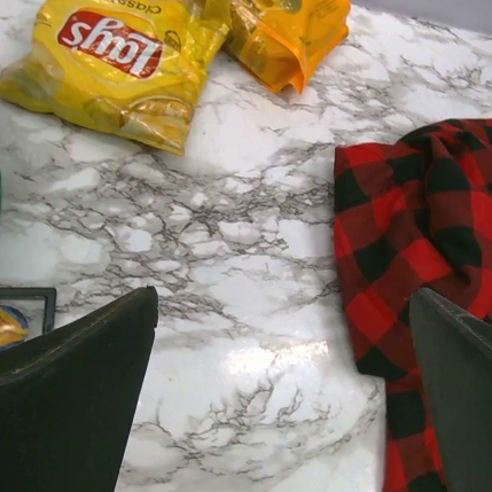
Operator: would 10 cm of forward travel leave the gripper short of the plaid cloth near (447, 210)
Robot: yes
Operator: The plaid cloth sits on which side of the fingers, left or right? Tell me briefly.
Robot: Going by the photo, right.
